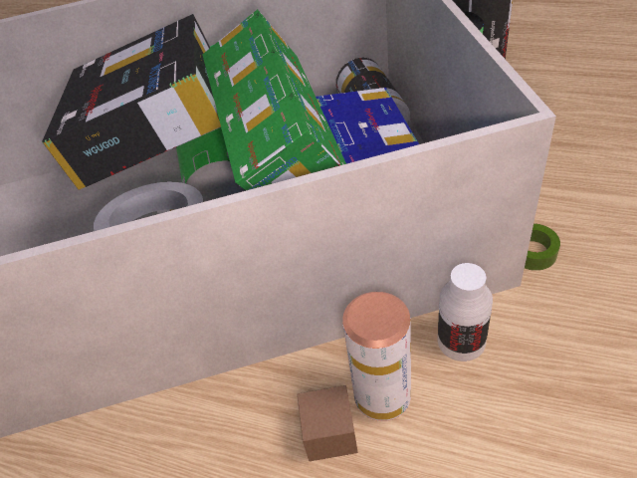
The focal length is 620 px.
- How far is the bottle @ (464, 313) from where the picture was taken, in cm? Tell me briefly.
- That's 54.1 cm.
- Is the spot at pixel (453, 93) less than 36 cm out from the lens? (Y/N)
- N.
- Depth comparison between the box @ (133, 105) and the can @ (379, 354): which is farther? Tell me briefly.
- the box
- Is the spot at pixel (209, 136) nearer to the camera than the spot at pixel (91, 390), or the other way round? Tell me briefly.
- The spot at pixel (91, 390) is nearer the lens.
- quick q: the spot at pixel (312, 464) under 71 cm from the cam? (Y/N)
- Y.
